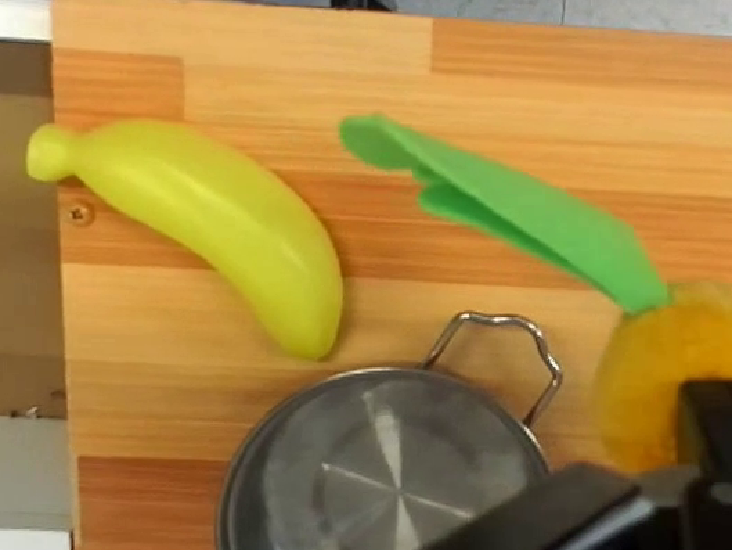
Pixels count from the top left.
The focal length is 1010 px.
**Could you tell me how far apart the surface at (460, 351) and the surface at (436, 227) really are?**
4.0 centimetres

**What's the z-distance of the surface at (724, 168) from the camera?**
30.0 centimetres

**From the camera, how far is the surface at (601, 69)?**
30.0 centimetres

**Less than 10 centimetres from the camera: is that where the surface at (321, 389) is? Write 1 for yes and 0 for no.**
0

